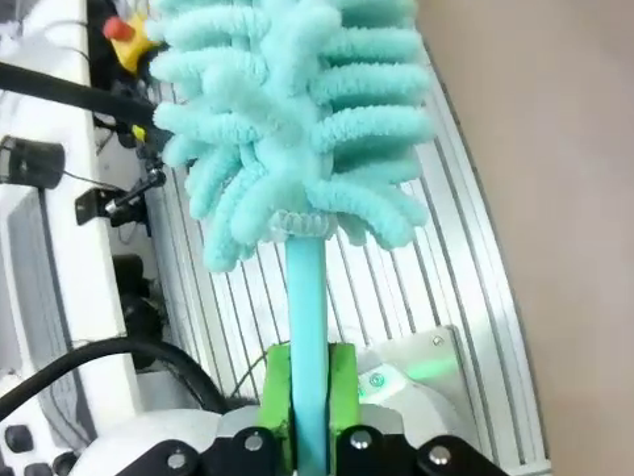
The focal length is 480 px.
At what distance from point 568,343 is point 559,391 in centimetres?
3.7

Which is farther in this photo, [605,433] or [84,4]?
[84,4]

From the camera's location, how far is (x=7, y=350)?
697 millimetres

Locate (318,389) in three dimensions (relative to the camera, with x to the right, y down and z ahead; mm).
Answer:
(1, 39, 119)

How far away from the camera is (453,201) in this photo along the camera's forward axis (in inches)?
19.63

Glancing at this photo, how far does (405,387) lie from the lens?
0.48 meters

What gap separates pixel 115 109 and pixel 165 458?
40.5 centimetres

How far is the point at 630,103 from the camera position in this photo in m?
0.30

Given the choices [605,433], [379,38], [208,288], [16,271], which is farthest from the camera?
[16,271]

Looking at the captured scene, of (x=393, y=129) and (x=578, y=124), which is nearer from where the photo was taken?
(x=393, y=129)

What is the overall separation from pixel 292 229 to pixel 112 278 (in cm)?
59.8

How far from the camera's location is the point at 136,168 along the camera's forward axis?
68.9cm

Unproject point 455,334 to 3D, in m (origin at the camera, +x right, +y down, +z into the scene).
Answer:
(0.149, 0.103, 0.485)

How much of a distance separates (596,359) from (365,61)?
0.31 metres

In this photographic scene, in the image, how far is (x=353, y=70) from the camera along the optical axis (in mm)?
97

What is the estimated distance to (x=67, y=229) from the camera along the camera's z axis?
0.67 metres

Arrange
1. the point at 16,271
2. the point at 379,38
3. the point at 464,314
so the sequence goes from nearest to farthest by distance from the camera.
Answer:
the point at 379,38
the point at 464,314
the point at 16,271

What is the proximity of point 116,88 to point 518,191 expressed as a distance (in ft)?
2.22

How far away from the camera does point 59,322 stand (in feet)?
2.17

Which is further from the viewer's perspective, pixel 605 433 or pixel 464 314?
pixel 464 314

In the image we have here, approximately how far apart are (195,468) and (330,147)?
74 mm

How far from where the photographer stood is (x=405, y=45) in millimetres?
99

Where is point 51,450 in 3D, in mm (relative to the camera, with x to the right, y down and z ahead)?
(-472, 378, 694)
